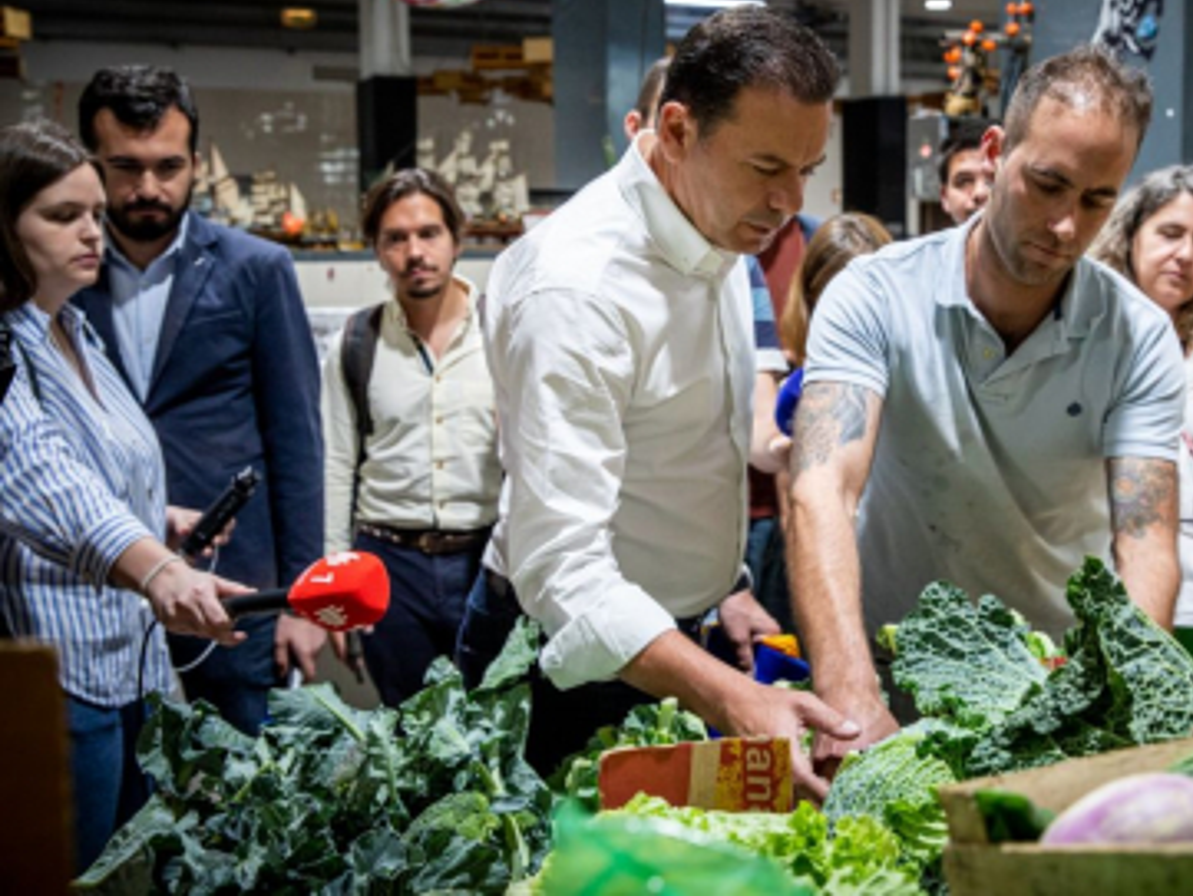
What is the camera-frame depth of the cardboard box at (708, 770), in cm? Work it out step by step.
Edges: (597, 775), (792, 775)
Actual size across the line of sight ≈ 18.6 cm
Size in pixels = 792 - 597 = 195 px
Focal length ≈ 1290 px
Distance from the camera = focal length × actual size / size in pixels = 1290 × 18.6 / 195 = 123.0 cm
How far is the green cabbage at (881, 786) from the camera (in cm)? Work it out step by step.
Edges: (920, 723), (920, 868)
Actual size across the line of sight ≈ 12.9 cm
Size in pixels = 868 - 723 = 145 px
Distance from the camera = focal length × actual size / size in pixels = 1290 × 12.9 / 145 = 114.8 cm
